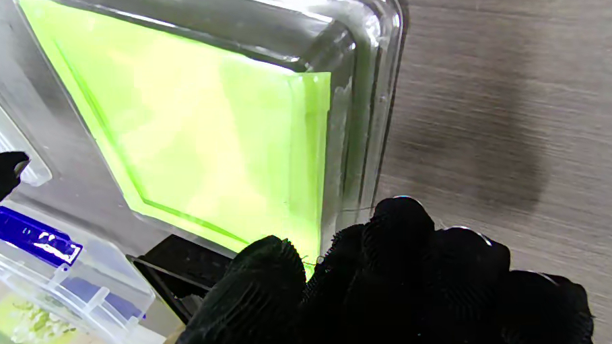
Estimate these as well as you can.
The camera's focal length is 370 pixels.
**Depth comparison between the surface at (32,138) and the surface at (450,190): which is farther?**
The surface at (32,138) is further away.

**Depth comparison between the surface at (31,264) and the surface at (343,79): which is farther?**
The surface at (31,264) is further away.

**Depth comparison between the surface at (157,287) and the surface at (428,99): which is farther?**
The surface at (157,287) is further away.

